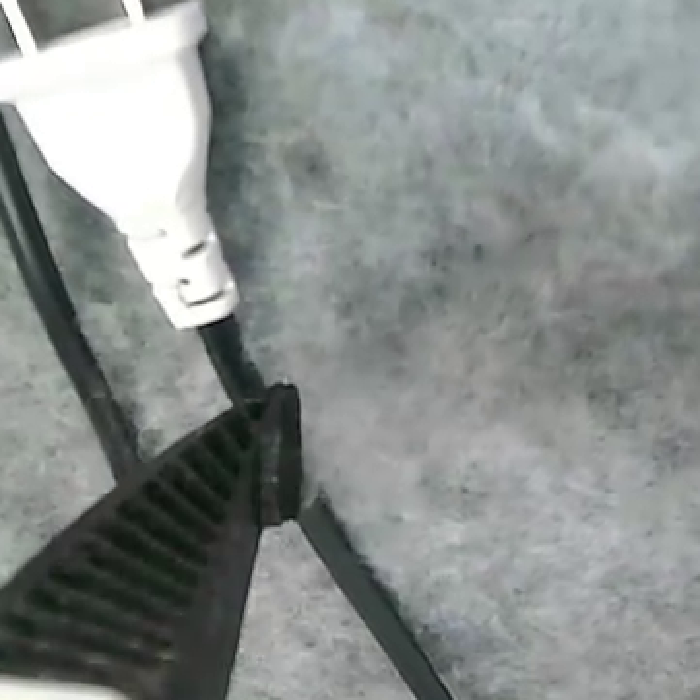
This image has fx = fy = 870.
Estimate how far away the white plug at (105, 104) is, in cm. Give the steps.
Real size ≈ 2.3 cm
Edges: (43, 155), (204, 24)
Apparent size = √((204 − 43)² + (155 − 24)²) = 208 px
Depth = focal length × real size ÷ apparent size = 870 × 2.3 ÷ 208 = 9.6 cm
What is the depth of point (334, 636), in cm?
15.1
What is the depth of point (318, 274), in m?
0.116
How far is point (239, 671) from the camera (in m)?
0.156
